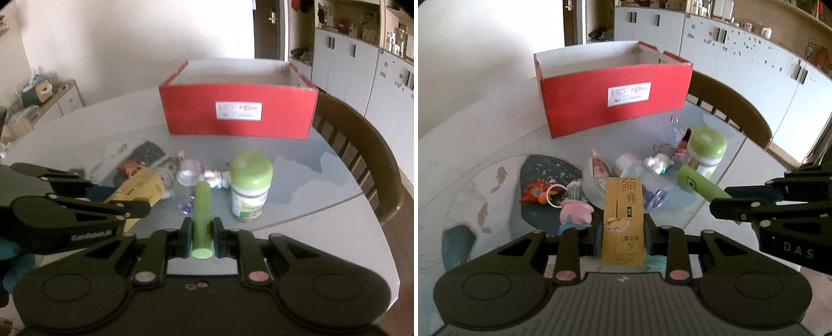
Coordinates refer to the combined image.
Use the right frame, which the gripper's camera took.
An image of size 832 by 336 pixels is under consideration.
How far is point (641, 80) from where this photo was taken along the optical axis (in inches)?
11.56

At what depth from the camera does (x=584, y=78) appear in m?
0.248

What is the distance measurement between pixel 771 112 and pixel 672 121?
1.673 metres

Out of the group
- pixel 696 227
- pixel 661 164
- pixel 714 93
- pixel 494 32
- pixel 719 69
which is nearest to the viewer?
pixel 696 227

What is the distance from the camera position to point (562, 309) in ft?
0.143

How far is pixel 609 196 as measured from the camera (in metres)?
0.149

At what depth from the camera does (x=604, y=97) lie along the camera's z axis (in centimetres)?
29.0

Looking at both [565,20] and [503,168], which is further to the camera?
[565,20]

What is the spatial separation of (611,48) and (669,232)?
47.2cm

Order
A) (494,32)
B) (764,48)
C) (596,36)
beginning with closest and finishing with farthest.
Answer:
(494,32) → (764,48) → (596,36)

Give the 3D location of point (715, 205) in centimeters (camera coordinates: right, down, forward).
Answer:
(7.7, 2.8, 14.6)

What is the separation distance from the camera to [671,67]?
0.964ft

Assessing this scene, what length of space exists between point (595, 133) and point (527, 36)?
1071 mm

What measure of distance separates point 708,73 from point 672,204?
188.2 centimetres

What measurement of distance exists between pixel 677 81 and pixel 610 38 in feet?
8.532

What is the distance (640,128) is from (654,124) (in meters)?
0.031

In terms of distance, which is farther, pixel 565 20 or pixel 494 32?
pixel 565 20

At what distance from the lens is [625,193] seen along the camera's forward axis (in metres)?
0.150

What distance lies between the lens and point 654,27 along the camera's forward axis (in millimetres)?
1670

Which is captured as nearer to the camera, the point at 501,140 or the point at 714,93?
the point at 501,140

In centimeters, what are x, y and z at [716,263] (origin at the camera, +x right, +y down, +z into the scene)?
(3.7, 3.6, 6.3)

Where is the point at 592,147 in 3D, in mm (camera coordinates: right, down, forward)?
(-47, -38, 297)

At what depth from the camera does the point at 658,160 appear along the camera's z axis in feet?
0.817
